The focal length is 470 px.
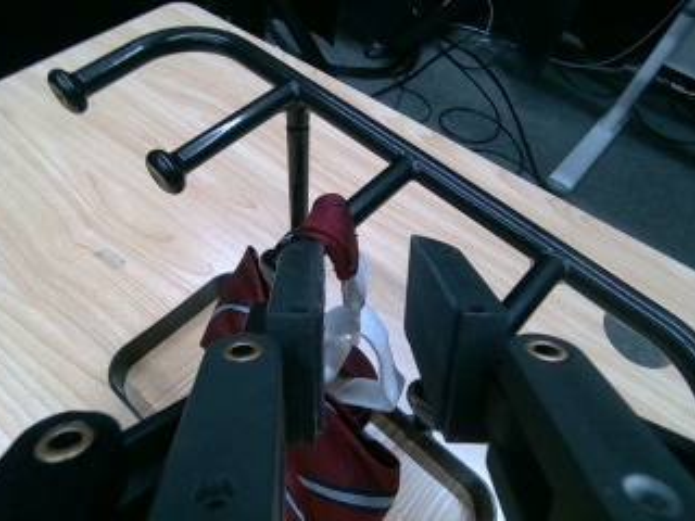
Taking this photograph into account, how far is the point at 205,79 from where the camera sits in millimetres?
440

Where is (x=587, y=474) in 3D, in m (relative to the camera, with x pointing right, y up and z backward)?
(0.025, -0.022, -0.050)

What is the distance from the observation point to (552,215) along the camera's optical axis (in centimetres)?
38.7

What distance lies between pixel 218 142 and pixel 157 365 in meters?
0.186

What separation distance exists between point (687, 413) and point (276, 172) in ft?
1.070

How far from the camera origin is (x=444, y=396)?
8.1cm

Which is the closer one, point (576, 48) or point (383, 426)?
point (383, 426)

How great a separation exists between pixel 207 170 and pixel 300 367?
32.9 cm

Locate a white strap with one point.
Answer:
(361, 335)

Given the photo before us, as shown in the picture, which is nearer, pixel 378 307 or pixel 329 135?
pixel 378 307

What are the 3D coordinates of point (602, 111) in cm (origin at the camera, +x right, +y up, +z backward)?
(83.1, 48.6, -156.8)

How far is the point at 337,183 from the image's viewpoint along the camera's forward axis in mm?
381

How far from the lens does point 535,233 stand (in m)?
0.115

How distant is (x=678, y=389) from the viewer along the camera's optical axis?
310 millimetres

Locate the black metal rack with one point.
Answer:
[474,189]

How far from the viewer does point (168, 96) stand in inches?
16.57

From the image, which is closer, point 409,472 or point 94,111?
point 409,472

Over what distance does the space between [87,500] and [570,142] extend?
1625 millimetres

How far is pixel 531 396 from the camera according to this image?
0.063 meters
